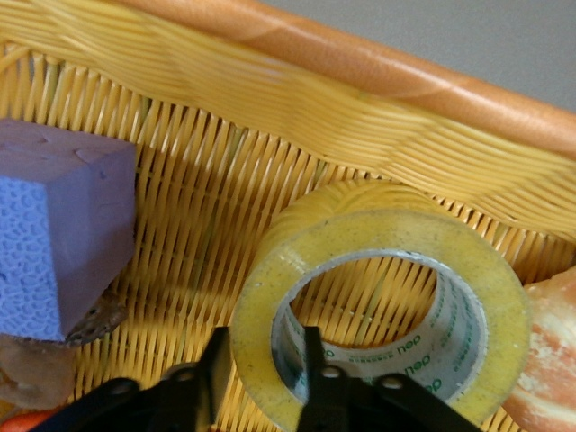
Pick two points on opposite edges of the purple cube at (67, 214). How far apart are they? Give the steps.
Actual size ≈ 8.0 cm
Edges: (67, 130), (67, 333)
Apparent size = 333 - 130 = 203 px
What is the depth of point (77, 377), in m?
0.20
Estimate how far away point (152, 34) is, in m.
0.09
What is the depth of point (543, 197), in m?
0.12
